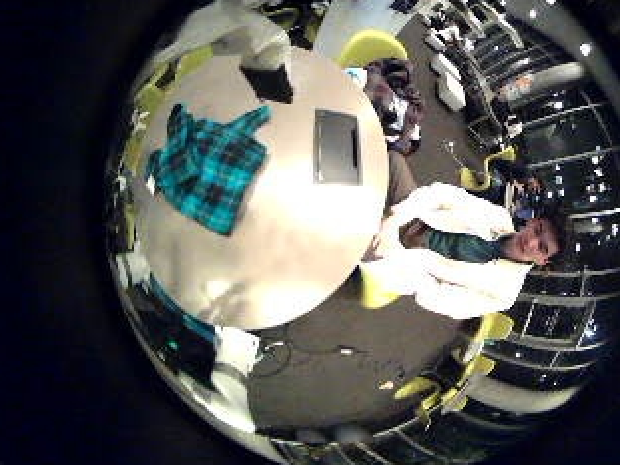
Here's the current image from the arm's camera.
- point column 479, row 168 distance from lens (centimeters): 128.2
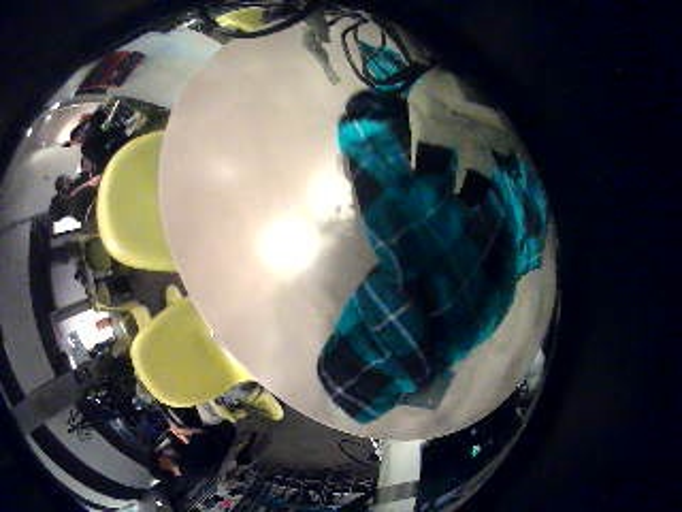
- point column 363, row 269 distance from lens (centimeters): 12.1
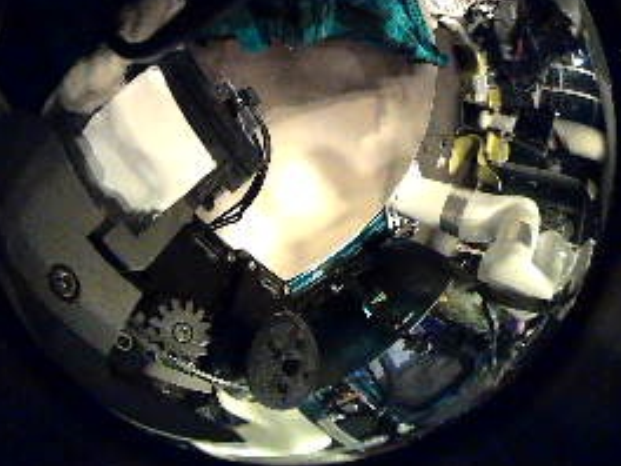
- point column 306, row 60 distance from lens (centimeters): 11.8
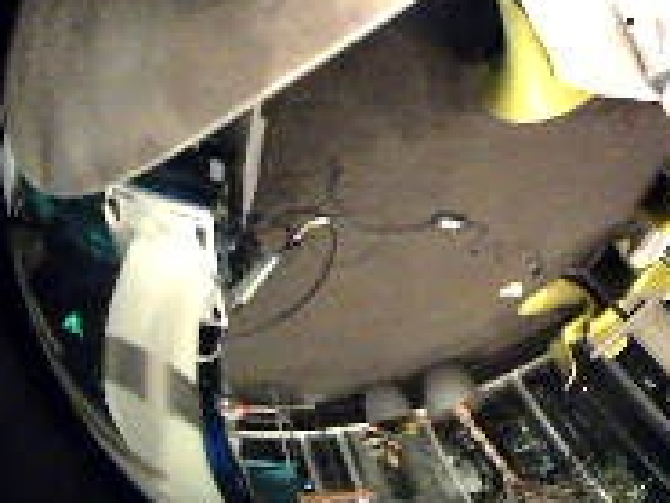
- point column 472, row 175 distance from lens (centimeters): 104.5
